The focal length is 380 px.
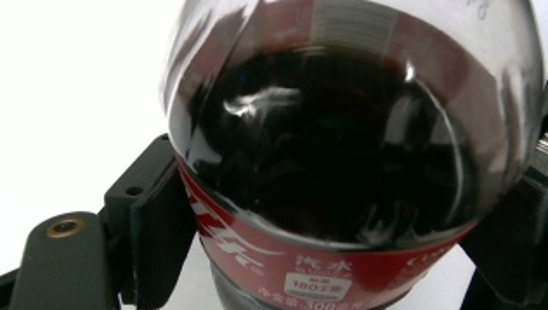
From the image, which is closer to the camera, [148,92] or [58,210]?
[58,210]

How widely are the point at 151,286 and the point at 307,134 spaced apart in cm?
4.7

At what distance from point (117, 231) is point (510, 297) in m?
0.09

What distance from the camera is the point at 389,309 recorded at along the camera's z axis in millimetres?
164

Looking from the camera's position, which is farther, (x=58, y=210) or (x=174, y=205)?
(x=58, y=210)

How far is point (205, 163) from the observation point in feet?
0.22

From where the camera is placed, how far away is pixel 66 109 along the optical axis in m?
0.23

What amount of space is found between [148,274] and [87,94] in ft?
0.64

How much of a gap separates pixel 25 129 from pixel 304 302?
21.4 centimetres

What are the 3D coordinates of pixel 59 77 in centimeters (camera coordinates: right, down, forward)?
(-14.0, -5.1, 24.9)

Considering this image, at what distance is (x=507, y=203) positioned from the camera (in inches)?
3.20

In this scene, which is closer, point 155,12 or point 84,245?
point 84,245

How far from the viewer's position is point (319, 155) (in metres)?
0.06

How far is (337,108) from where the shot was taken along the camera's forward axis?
0.06m

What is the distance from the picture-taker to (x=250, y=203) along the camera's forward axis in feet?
0.21

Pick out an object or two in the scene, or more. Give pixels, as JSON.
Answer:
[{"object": "clear plastic cola bottle", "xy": [349, 141]}]

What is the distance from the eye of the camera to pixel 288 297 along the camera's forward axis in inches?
3.03

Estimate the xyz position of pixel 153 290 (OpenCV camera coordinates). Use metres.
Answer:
(-0.025, 0.028, 0.080)
